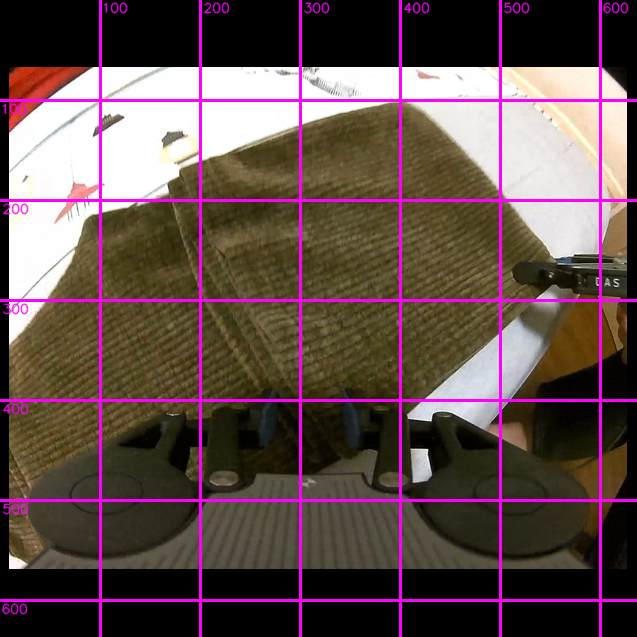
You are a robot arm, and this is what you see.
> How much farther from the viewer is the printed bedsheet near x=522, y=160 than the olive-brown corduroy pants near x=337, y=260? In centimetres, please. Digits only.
12.0
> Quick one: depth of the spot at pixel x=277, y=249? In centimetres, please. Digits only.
18.4
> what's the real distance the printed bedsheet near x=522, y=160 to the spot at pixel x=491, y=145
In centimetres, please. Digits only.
6.8
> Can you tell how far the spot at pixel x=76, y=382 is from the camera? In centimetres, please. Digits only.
15.7
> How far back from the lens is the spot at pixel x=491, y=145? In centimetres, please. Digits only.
30.6
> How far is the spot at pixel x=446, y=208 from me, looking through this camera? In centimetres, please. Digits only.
21.2
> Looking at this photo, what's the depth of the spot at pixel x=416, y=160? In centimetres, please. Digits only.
22.0
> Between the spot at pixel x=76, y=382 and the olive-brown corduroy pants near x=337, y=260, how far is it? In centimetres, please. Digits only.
21.0
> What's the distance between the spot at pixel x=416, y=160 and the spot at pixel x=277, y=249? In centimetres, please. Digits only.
15.9
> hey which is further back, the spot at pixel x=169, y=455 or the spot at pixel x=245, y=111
spot at pixel x=245, y=111
